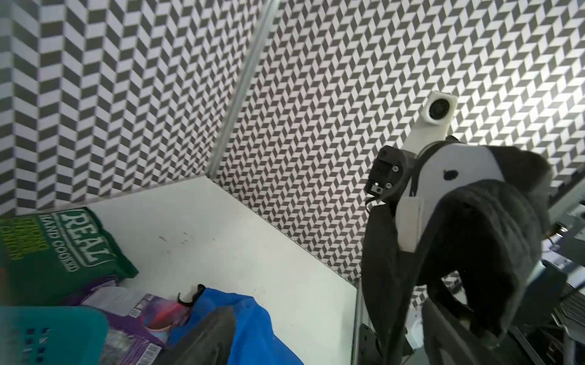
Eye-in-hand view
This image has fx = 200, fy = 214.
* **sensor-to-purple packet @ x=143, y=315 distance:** 34 cm
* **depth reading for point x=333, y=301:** 65 cm
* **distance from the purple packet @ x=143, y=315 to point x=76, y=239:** 20 cm
